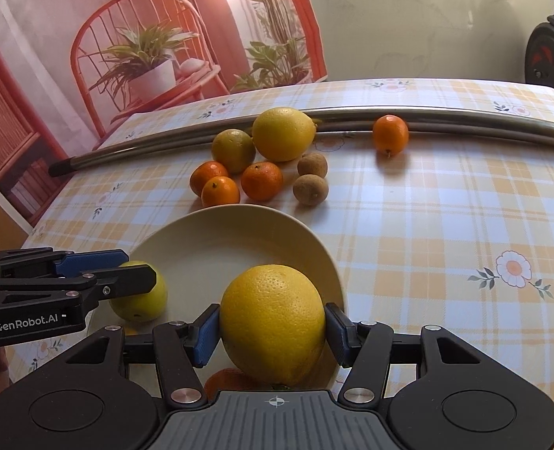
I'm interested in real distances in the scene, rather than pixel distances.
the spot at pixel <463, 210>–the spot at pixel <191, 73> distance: 831 millimeters
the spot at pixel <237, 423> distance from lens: 48 millimeters
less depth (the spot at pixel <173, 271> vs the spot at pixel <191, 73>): the spot at pixel <173, 271>
